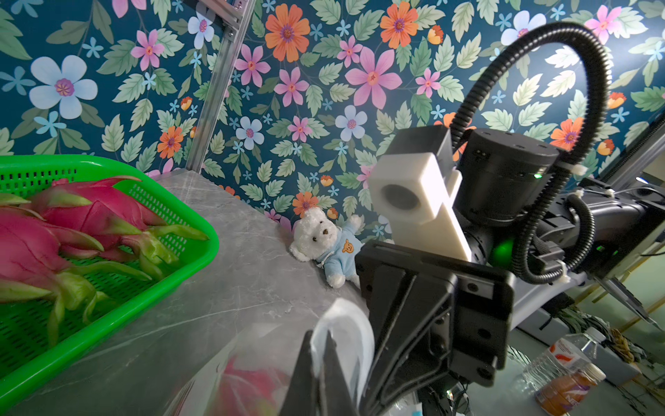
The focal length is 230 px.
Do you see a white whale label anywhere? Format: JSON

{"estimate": false}

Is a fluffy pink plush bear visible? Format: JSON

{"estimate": false}

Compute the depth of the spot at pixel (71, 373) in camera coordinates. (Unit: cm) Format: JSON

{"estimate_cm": 24.7}

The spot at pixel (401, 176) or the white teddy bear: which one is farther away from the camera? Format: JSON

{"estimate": "white teddy bear"}

